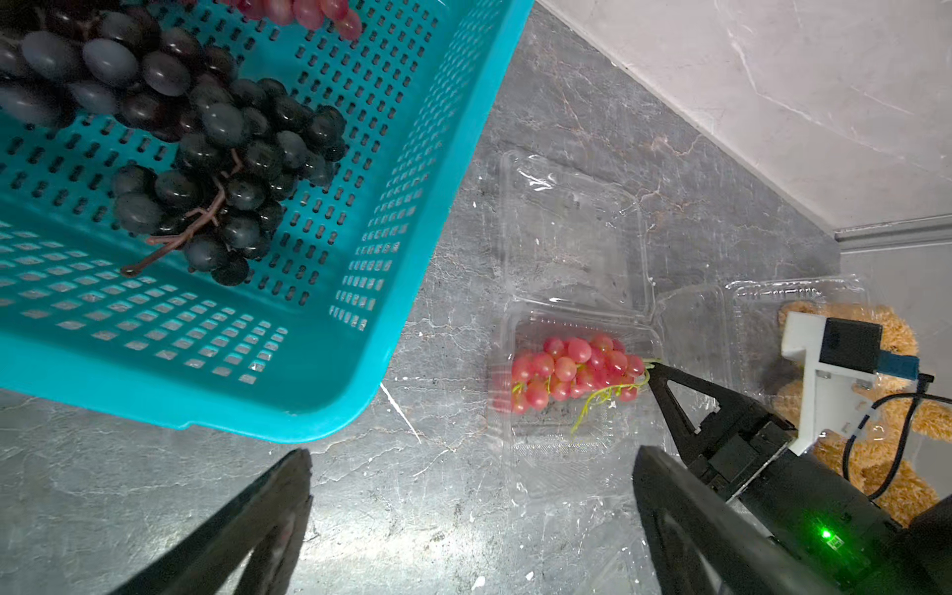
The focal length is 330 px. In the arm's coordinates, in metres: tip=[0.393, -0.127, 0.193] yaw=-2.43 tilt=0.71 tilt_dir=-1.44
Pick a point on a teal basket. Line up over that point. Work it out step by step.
Teal basket: at (263, 358)
Spot straight below the gripper: (375, 379)
Offset right in the picture ≈ -0.066 m
Offset up in the picture ≈ 0.024 m
Picture right, in the arm's axes = (cos(yaw), sin(yaw)) = (cos(-2.43), sin(-2.43)) = (-0.757, -0.653)
Picture up, in the arm's axes = (-sin(yaw), cos(yaw)) = (0.653, -0.757)
Move = offset right · picture right + offset up · picture up = -0.066 · (-0.757, -0.653) + 0.024 · (0.653, -0.757) = (0.066, 0.025) m
Target = tip + move = (0.393, -0.127) + (0.066, 0.025) = (0.459, -0.102) m
Distance to move = √(0.066² + 0.025²) = 0.071 m
Lined up to begin with (within 0.02 m)? 0.071 ≥ 0.02, so no
